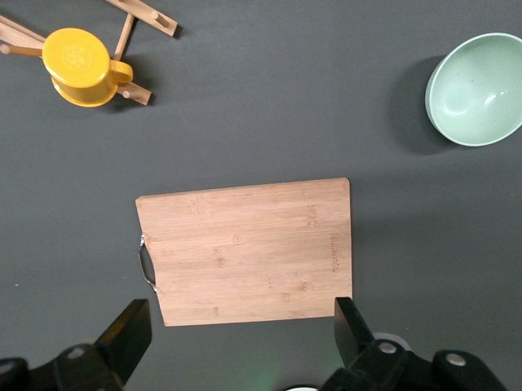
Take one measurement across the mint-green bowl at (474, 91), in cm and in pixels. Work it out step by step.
Actual size ≈ 13.4 cm
Edge pixels: (473, 37), (473, 146)
Size in the image = 146 − 37 = 109 px
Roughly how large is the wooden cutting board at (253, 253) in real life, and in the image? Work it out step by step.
Actual size ≈ 32.4 cm
Edge pixels: (153, 263), (350, 245)
Size in the image = √((350 − 153)² + (263 − 245)²) = 198 px
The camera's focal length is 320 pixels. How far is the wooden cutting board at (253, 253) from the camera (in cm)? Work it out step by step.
Depth = focal length × actual size ÷ size in the image = 320 × 32.4 ÷ 198 = 52.4 cm
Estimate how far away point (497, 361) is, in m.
0.57
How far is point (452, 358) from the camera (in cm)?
9.7
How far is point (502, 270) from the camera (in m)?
0.52
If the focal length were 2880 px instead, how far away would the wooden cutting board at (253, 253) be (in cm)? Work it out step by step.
Depth = focal length × actual size ÷ size in the image = 2880 × 32.4 ÷ 198 = 471.3 cm
